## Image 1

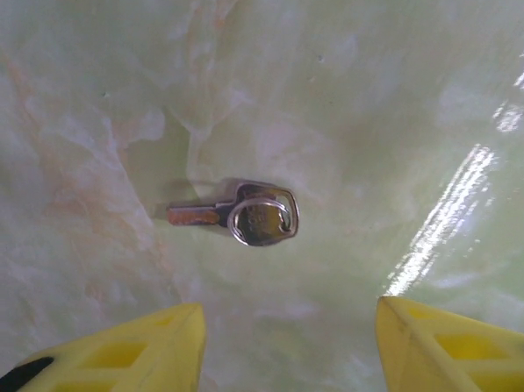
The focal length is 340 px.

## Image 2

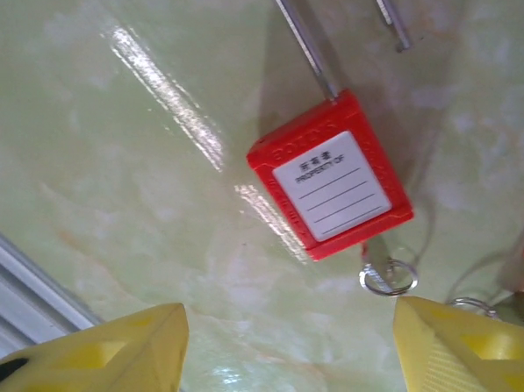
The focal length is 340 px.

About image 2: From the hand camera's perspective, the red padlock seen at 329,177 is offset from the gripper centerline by 2.7 cm up.
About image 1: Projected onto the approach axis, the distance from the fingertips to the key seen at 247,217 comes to 4.0 cm.
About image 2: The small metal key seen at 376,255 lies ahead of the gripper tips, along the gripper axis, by 4.7 cm.
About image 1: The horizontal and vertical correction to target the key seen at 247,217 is 1.5 cm to the left and 0.7 cm up.
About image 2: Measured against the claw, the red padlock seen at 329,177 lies right.
